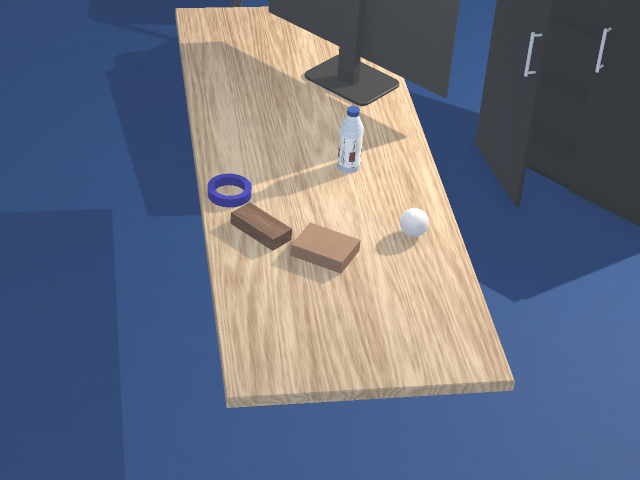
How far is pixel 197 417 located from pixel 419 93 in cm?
186.1

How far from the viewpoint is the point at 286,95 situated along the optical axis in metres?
3.70

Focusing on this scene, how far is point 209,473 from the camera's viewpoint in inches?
142.51

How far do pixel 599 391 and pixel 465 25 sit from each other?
210.2 cm

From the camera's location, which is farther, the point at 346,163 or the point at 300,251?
the point at 346,163

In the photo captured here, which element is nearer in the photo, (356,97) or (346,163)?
(346,163)

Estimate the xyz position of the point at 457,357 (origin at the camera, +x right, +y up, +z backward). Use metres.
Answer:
(0.287, -0.246, -2.924)

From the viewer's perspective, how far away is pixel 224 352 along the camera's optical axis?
9.495ft

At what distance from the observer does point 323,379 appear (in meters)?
2.85

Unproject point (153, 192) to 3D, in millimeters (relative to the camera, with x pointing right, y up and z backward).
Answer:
(-545, 156, -4580)

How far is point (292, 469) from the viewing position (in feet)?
11.97

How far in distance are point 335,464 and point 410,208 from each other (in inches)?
30.14

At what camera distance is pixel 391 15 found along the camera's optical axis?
3.57m

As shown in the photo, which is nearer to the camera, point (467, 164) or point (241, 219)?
point (241, 219)

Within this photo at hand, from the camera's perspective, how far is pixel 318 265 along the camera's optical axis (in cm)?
313.8

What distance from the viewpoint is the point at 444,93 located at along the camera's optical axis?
356.5 centimetres

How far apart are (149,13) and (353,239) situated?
2630 millimetres
